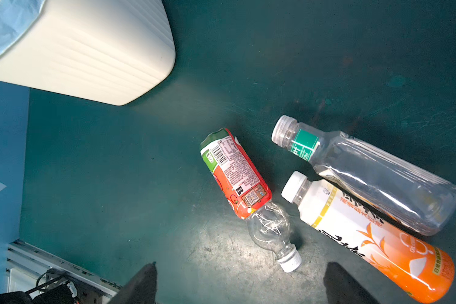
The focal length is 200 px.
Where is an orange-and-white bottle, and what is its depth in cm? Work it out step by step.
Pixel: (419, 267)
Endpoints: (356, 254), (379, 216)
Size in the image = √((379 - 356)² + (254 - 216)²) = 44 px
Real size ≈ 4.9 cm
Depth = focal length × real size / size in the image = 200 × 4.9 / 44 = 22.3 cm
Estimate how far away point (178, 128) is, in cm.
38.6
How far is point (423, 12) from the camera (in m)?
0.26
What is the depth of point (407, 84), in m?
0.27
